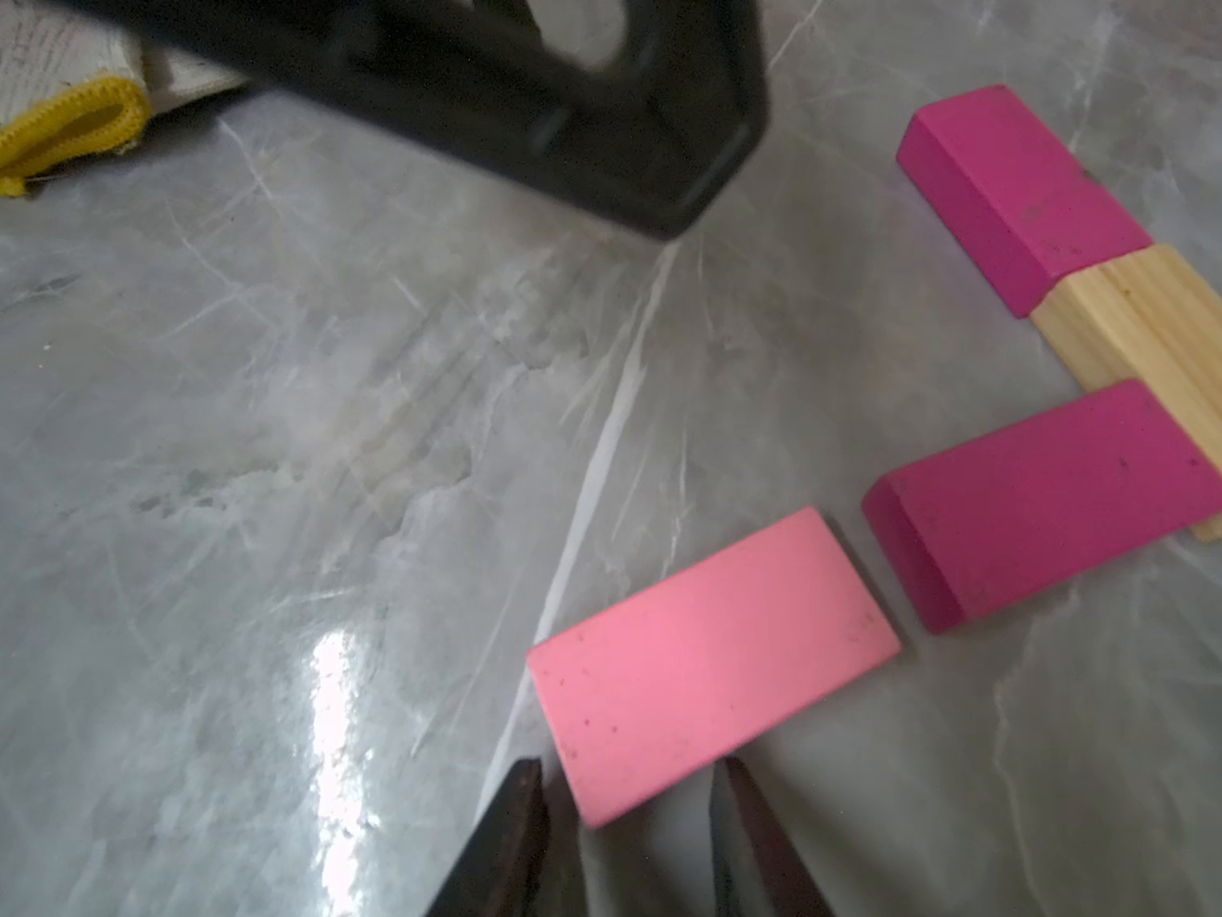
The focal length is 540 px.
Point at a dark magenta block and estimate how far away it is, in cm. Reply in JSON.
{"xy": [1045, 501], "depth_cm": 10.3}
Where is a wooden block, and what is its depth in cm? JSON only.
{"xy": [1203, 392], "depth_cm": 11.1}
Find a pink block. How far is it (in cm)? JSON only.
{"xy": [711, 660], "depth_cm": 9.4}
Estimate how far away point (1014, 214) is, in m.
0.131
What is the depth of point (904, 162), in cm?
15.6
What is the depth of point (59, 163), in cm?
17.3
